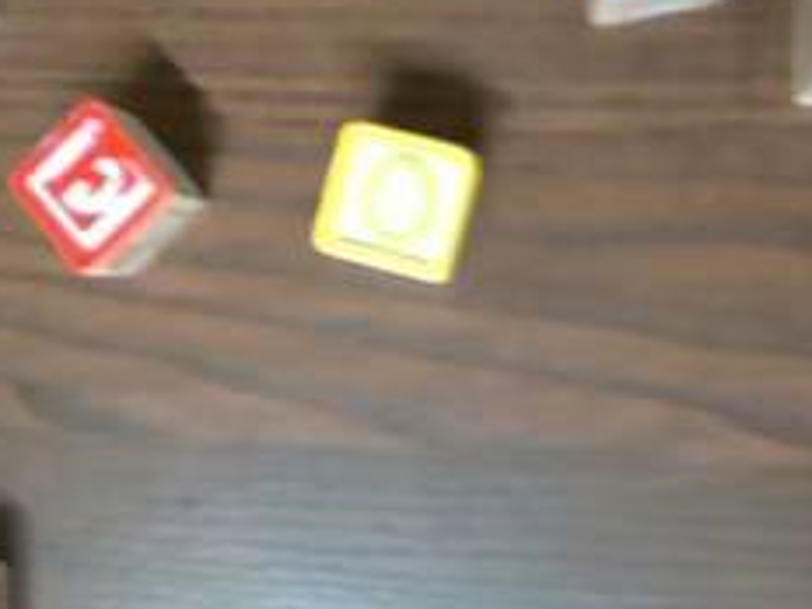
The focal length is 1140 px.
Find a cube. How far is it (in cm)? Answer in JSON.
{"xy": [404, 176], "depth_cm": 24.9}
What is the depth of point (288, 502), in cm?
28.9
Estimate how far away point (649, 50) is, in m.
0.267
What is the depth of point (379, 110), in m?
0.280
